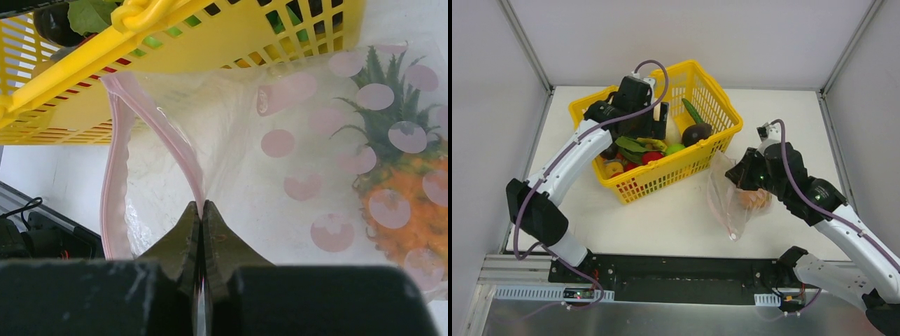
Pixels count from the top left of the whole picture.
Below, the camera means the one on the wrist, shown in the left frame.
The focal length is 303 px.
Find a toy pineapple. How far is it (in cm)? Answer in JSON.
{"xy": [425, 190], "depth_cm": 23.9}
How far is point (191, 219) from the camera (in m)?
0.114
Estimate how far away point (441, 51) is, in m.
0.290
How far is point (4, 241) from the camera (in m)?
0.485
